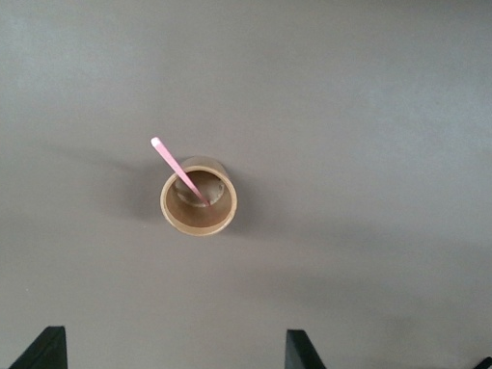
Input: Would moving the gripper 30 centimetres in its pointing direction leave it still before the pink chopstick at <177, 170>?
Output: Nope.
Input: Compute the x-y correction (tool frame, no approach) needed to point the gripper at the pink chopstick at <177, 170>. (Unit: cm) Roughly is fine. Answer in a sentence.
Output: To center the pink chopstick at <177, 170> on the tool axis, the gripper moves 1 centimetre to the left and 7 centimetres up.
